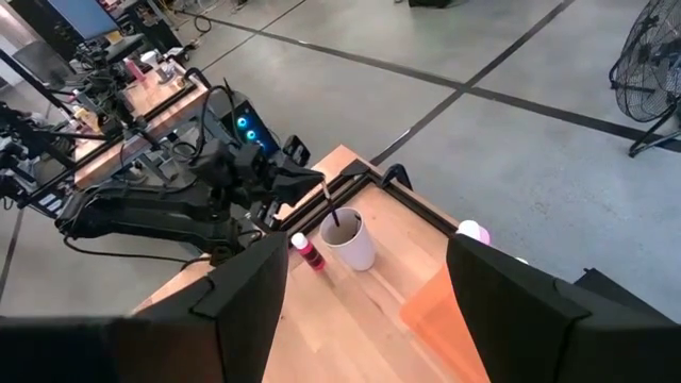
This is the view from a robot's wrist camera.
Input: Tell me if the cup at (353, 246) would slide into a 10 centimeters opening without touching the sides.
Output: yep
Input: How long would the cup at (353, 246) be if I held it up to a ruler?
Output: 12.6 centimeters
